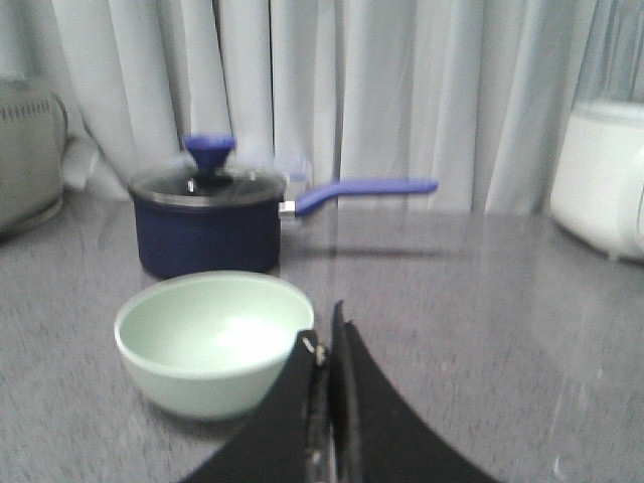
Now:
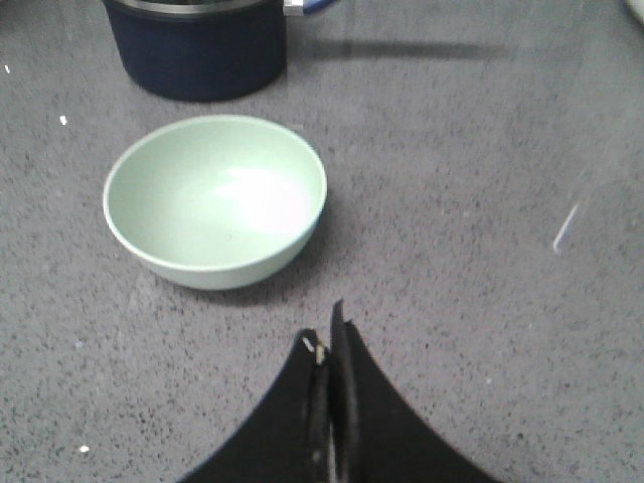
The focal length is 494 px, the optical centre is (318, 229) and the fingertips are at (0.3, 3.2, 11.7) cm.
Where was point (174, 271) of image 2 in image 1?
[173, 381]
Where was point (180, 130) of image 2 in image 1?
[187, 286]
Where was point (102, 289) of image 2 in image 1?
[93, 428]
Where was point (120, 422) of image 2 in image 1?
out of view
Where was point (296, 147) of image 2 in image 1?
[289, 299]
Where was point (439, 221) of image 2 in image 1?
[419, 371]
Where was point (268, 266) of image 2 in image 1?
[257, 383]
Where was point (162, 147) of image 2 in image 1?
[170, 299]
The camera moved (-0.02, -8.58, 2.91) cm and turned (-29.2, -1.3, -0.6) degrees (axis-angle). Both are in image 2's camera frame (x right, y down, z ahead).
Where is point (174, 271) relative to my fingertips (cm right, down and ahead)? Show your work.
Match in image 1: (173, 381)
Lens distortion: small
With the camera's turn undone = (173, 381) rotated by (29.2, 1.3, 0.6) degrees = (188, 122)
Parallax in y = 122 − 271 = -149 px
Pixels from centre = 122 − 229 = -107 px
Depth = (focal length × move down − pixels from centre × move ahead) ÷ parallax = (494 × (-8.58) − (-107) × 2.91) ÷ (-149) = (-4238.52 − (-311.37)) ÷ (-149) = -3927.15 ÷ (-149) = 26.4 cm
Right of the camera = (x − centre x) × depth ÷ focal length = (174 − 318) × 26.4 ÷ 494 = -7.7 cm
Down from the camera = (y − centre y) × depth ÷ focal length = (271 − 229) × 26.4 ÷ 494 = 2.2 cm
From the fingertips = (right, down, depth) − fingertips = (-7.7, 2.2, 26.4) − (0.3, 3.2, 11.7) = (-8.0, -1.0, 14.7) cm
Between the fingers? no
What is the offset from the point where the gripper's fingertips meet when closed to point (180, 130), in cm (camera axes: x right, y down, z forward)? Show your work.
Match in image 1: (187, 286)
Lens distortion: small
With the camera's turn undone = (187, 286) rotated by (29.2, 1.3, 0.6) degrees = (190, 22)
Parallax in y = 22 − 130 = -108 px
Pixels from centre = 22 − 229 = -207 px
Depth = (focal length × move down − pixels from centre × move ahead) ÷ parallax = (494 × (-8.58) − (-207) × 2.91) ÷ (-108) = (-4238.52 − (-602.37)) ÷ (-108) = -3636.15 ÷ (-108) = 33.7 cm
Right of the camera = (x − centre x) × depth ÷ focal length = (180 − 318) × 33.7 ÷ 494 = -9.4 cm
Down from the camera = (y − centre y) × depth ÷ focal length = (130 − 229) × 33.7 ÷ 494 = -6.8 cm
From the fingertips = (right, down, depth) − fingertips = (-9.4, -6.8, 33.7) − (0.3, 3.2, 11.7) = (-9.7, -10.0, 22.0) cm
Between the fingers? no
